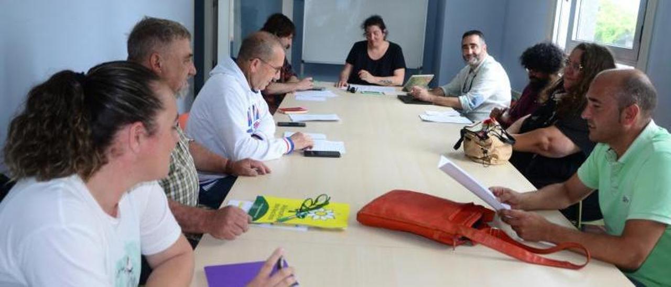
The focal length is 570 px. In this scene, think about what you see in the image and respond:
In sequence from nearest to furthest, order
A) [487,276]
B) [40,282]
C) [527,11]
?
1. [40,282]
2. [487,276]
3. [527,11]

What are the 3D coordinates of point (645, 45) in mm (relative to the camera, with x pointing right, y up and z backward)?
(1712, 540, -3135)

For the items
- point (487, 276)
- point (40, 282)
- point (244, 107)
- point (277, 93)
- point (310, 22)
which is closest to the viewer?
point (40, 282)

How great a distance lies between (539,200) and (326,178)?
744 mm

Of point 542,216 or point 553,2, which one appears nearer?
point 542,216

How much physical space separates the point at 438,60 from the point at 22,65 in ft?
15.2

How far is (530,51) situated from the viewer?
343 centimetres

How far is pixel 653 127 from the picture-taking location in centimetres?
170

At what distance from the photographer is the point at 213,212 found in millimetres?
1595

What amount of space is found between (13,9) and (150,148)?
1.30 meters

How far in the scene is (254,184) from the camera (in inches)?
77.9

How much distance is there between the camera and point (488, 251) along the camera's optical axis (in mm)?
1509

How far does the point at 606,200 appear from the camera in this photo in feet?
6.07

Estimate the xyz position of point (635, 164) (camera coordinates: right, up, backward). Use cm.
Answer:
(88, -6, -167)

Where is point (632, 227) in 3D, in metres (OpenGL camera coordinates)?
(0.79, -0.22, -1.50)

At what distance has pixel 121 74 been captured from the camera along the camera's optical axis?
1.06 meters

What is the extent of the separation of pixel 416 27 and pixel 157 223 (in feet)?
17.7

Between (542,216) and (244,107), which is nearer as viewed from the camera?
(542,216)

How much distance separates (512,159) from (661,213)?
60.3 inches

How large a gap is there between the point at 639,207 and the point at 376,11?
506 cm

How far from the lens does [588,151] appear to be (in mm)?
2553

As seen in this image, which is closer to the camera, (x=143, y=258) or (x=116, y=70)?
(x=116, y=70)

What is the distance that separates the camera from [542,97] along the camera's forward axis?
127 inches
